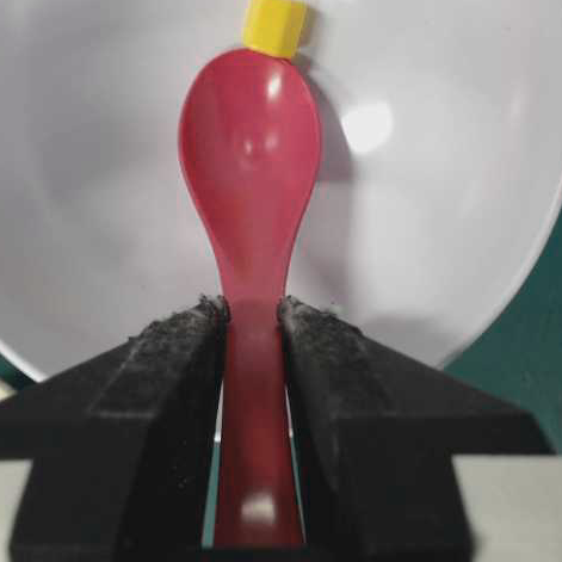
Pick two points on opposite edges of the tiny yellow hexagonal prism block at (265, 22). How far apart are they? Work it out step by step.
True span: about 1.6 cm
Edges: (244, 17), (303, 31)
Span in the image = sqrt((303 - 244)^2 + (31 - 17)^2) = 61 px
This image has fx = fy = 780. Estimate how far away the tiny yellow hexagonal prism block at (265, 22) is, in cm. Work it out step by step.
Distance from the camera = focal length * true span / span in the image = 780 * 1.6 / 61 = 20.5 cm
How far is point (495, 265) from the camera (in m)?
0.18
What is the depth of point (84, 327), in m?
0.20
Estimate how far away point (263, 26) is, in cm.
20.2
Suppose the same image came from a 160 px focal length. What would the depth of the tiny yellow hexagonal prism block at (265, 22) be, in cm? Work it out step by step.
Distance from the camera = focal length * true span / span in the image = 160 * 1.6 / 61 = 4.2 cm
